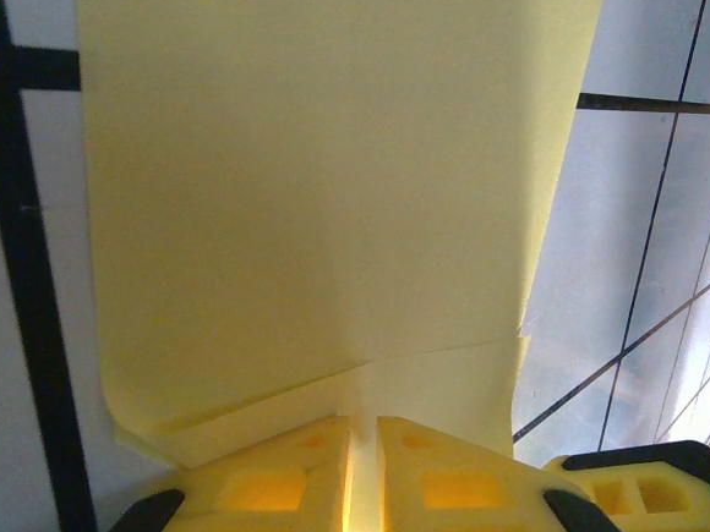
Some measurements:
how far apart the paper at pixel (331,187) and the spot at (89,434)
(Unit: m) 0.048 m
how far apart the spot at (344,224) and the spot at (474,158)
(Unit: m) 0.035 m
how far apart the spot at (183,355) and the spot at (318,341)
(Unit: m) 0.024 m
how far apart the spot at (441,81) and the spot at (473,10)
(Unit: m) 0.014 m
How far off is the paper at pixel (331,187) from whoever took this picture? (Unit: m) 0.076 m
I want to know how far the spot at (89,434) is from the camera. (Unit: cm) 6.1 cm
